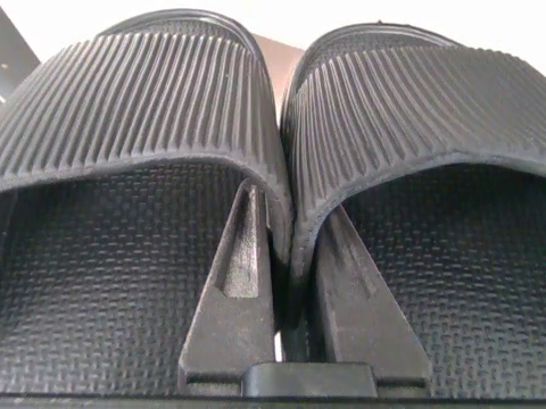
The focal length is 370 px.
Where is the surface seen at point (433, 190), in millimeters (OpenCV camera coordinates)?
(62, -5, 146)

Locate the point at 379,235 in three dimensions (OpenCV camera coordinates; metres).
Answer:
(0.039, 0.012, 0.139)

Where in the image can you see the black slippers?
[157, 125]

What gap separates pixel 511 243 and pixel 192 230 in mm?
119

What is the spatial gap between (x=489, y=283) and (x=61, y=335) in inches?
5.82

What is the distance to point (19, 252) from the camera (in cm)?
12.6

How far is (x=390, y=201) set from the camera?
0.144m

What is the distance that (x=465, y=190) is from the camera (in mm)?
147

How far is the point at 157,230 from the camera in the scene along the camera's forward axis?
136 millimetres

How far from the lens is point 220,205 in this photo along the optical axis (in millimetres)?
141

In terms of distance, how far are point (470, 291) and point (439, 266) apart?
1.3cm

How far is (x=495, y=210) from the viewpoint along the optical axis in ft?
0.480

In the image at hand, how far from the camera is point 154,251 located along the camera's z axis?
132 millimetres

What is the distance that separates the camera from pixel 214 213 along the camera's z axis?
139 millimetres

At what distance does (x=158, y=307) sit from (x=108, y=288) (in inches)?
0.75
